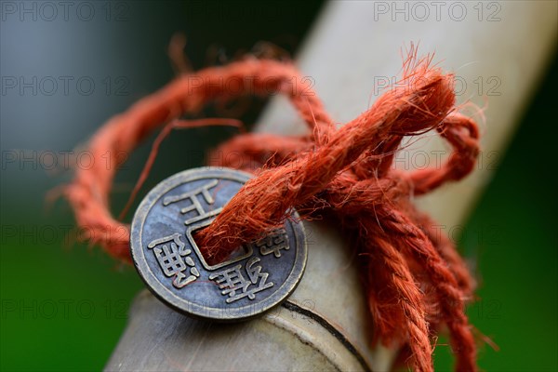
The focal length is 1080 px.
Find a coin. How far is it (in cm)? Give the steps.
Location: (186, 260)
Opposite edges: (138, 210), (290, 292)
Apparent size = √((290 - 138)² + (292 - 210)²) = 173 px
Physical size ≈ 2.3 cm
Distance = focal length × physical size / apparent size = 1080 × 2.3 / 173 = 14.4 cm
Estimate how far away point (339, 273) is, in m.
0.150
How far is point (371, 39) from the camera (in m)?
0.171
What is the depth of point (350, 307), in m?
0.149
